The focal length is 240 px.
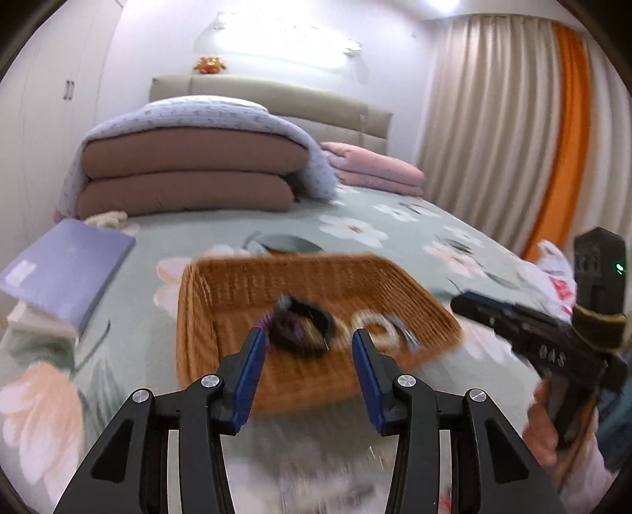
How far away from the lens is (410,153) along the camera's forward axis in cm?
210.8

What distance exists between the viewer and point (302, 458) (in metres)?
0.16

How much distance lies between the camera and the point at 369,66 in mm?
1525

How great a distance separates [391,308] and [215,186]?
0.49 m

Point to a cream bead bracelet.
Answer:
(375, 330)

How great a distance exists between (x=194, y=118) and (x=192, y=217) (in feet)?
0.82

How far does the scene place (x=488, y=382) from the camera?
245 millimetres

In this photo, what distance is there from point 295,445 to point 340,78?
2.23 m

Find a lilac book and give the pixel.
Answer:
[67,265]

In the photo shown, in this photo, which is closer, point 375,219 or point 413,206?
point 375,219

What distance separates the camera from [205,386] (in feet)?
0.24

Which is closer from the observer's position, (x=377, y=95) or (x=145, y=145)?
(x=145, y=145)

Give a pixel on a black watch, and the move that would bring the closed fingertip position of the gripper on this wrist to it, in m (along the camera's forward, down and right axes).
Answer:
(308, 328), offset (0.120, 0.026, -0.002)

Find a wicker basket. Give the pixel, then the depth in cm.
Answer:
[221, 316], 26.7 cm

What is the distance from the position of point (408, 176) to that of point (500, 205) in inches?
30.73

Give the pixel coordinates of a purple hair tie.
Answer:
[266,318]

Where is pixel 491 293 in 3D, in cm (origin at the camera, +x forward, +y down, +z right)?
(47.5, 5.5, 44.2)

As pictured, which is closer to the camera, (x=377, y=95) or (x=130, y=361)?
(x=130, y=361)

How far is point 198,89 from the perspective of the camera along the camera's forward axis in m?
1.13

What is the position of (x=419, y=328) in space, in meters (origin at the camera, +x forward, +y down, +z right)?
(0.285, 0.074, 0.138)

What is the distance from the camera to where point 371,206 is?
92.5cm

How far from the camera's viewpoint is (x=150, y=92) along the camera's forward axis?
103.5cm
